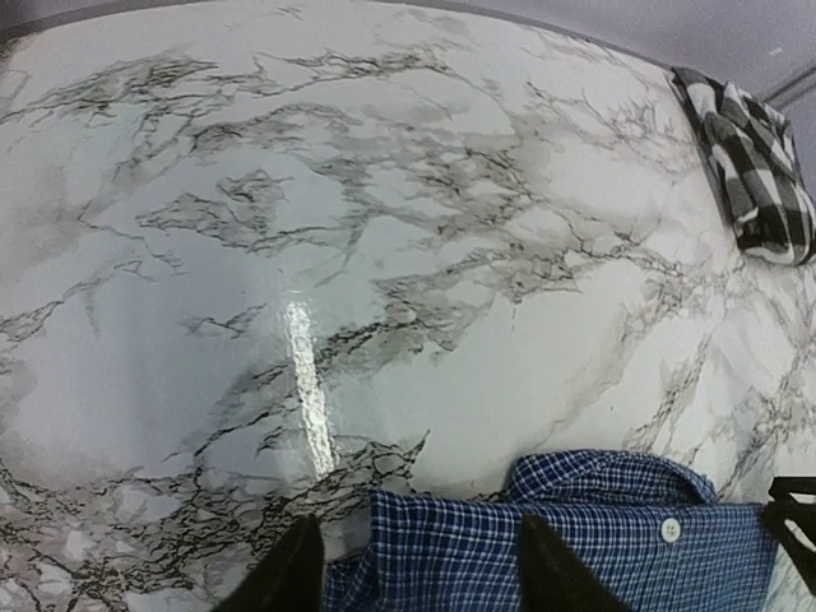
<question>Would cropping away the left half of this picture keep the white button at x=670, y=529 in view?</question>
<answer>yes</answer>
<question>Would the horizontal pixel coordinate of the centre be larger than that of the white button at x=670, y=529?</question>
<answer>no</answer>
